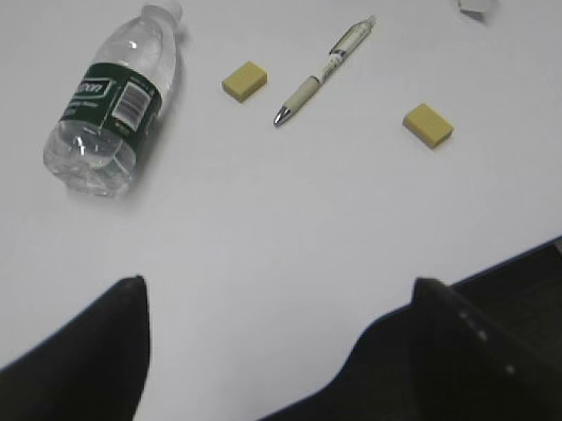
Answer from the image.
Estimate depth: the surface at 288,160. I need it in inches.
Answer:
15.8 in
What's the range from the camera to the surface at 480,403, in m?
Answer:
0.086 m
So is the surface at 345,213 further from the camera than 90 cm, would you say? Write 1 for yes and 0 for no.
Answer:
0
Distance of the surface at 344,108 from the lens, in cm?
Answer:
42.5 cm
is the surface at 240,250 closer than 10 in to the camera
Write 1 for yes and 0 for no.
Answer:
0
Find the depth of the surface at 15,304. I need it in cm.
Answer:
34.4 cm
